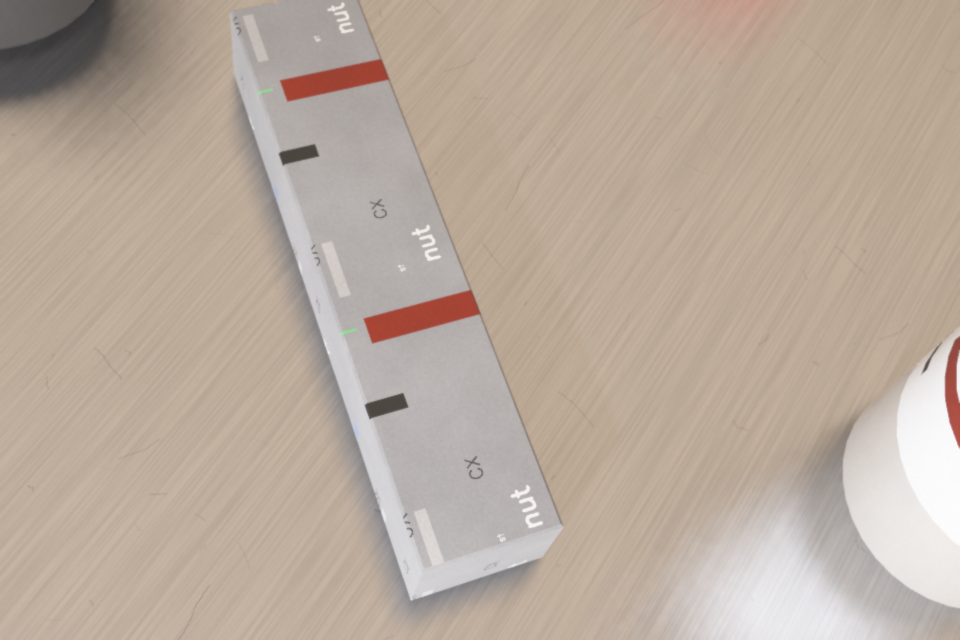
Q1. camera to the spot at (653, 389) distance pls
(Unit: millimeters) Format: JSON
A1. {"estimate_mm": 404}

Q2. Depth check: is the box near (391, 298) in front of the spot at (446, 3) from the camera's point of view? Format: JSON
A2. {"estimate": true}

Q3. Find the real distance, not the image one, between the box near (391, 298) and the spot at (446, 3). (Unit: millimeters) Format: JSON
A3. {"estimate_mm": 142}

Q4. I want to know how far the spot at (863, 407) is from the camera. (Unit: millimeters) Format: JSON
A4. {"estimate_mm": 412}

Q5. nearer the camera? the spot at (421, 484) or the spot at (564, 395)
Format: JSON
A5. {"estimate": "spot at (421, 484)"}

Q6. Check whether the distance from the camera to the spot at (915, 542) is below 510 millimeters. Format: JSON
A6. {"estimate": true}

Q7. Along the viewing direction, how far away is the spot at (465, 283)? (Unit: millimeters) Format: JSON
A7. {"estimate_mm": 372}

